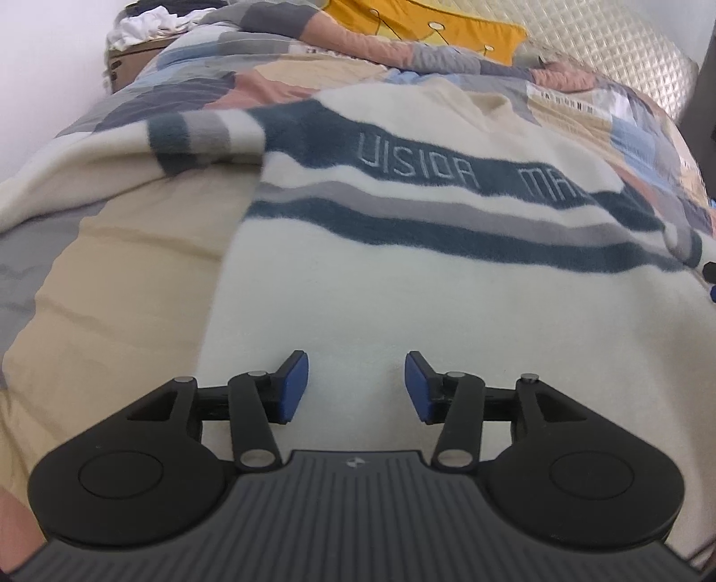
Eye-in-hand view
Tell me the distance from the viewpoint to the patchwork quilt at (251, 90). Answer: 16.3in, roughly.
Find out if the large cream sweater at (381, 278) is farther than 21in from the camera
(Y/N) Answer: N.
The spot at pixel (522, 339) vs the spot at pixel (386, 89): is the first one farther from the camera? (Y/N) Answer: N.
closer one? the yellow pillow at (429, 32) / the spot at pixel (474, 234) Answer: Should be the spot at pixel (474, 234).
